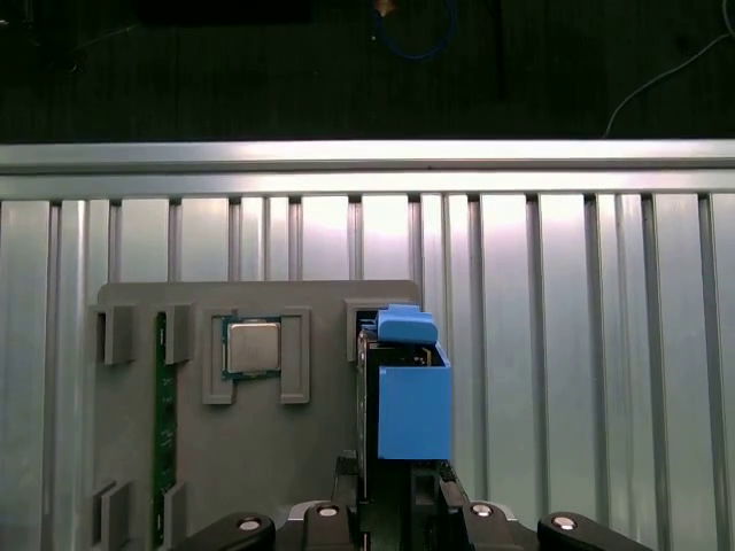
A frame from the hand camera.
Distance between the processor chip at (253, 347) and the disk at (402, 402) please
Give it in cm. 17.3 centimetres
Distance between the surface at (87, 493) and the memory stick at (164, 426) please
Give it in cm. 7.5 centimetres
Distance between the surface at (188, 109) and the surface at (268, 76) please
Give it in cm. 21.0 centimetres
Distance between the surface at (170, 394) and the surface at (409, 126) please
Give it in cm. 97.5 centimetres
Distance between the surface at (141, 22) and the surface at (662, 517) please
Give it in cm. 136.4 centimetres
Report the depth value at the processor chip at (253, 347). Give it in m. 0.277 metres
